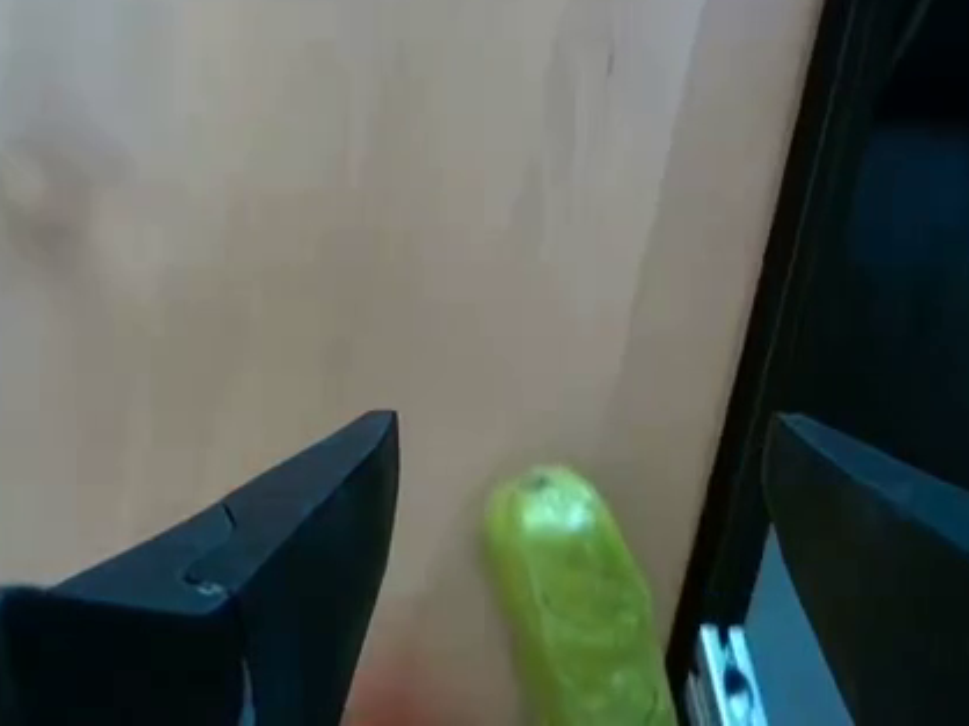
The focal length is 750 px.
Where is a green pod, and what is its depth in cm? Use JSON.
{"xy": [569, 578], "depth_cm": 22.0}
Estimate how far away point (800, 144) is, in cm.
27.2
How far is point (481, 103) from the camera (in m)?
0.230
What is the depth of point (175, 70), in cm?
20.0
